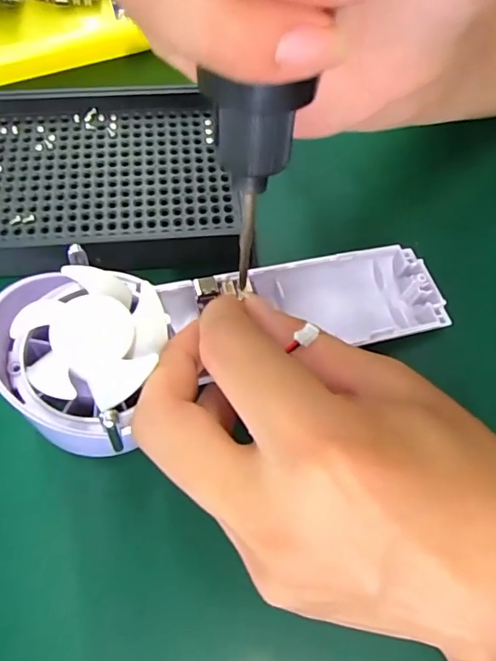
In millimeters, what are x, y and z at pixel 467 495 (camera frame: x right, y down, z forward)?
(55, 42, 125)

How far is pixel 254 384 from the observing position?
0.417 ft

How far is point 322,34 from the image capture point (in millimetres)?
95

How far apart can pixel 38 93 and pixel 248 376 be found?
19.4 centimetres

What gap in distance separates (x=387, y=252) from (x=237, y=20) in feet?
0.487

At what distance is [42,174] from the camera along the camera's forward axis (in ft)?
0.745

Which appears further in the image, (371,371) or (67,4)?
(67,4)

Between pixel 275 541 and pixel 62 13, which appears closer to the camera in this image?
pixel 275 541

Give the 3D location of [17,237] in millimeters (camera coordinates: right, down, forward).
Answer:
(-102, -41, 213)

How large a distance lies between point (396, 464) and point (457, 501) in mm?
21

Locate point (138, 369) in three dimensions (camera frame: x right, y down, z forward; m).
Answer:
(-0.035, 0.013, 0.157)

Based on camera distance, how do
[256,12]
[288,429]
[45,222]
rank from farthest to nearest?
1. [45,222]
2. [288,429]
3. [256,12]

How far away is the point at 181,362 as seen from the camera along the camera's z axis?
0.515 ft

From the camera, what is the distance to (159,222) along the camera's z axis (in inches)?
8.69

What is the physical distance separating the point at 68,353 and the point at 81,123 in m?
0.140

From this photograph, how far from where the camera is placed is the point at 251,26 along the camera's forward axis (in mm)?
91

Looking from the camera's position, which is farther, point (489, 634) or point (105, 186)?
point (105, 186)

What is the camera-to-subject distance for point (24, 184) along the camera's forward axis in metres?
0.224

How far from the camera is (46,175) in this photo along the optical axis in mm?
226

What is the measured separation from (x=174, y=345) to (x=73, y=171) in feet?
0.386

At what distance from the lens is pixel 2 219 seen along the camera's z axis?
21.6 centimetres

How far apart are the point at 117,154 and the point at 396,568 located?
207 millimetres

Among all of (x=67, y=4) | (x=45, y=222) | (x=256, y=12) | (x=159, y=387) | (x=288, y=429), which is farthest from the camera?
(x=67, y=4)
